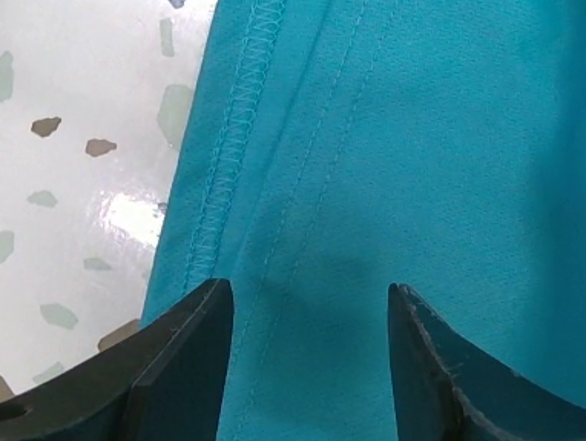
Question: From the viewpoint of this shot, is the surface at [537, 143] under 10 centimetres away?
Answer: no

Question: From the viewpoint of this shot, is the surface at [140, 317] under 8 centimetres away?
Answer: no

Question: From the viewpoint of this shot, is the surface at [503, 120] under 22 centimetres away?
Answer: yes

